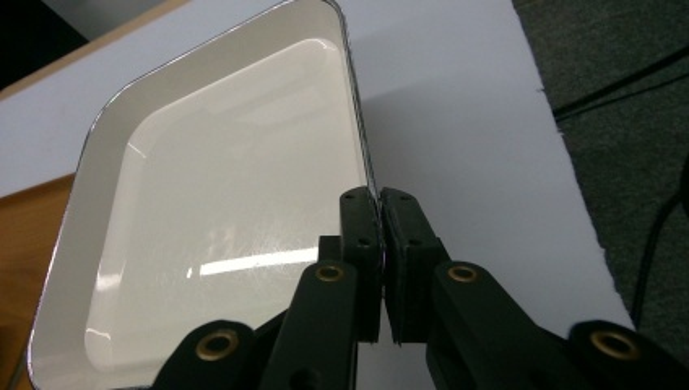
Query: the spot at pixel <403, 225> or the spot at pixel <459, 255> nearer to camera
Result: The spot at pixel <403, 225>.
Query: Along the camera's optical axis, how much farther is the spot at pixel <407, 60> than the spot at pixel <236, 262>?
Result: 3.4 cm.
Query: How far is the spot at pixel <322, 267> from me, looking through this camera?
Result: 7.2 cm.
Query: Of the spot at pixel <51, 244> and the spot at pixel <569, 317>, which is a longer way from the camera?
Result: The spot at pixel <51, 244>.
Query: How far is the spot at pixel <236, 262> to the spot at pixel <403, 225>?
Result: 10.2 cm.
